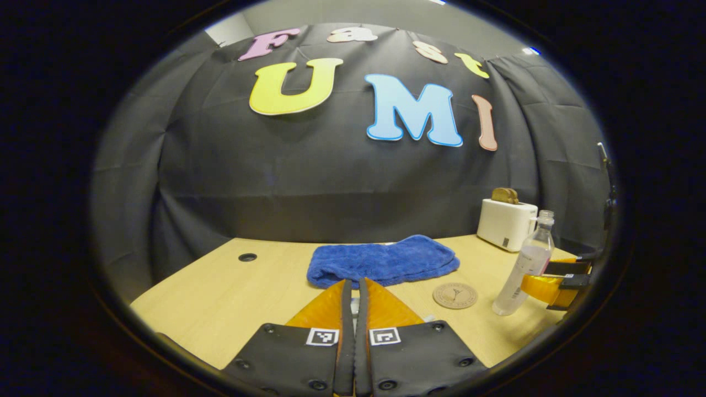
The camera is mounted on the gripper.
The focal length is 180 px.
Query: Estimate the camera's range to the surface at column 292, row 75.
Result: 466 millimetres from the camera.
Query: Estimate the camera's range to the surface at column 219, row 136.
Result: 446 millimetres from the camera.
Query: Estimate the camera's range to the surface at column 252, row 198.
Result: 521 millimetres from the camera.
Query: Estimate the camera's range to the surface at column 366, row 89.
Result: 511 millimetres from the camera.
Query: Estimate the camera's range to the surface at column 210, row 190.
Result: 481 millimetres from the camera.
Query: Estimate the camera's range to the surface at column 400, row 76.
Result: 511 millimetres from the camera.
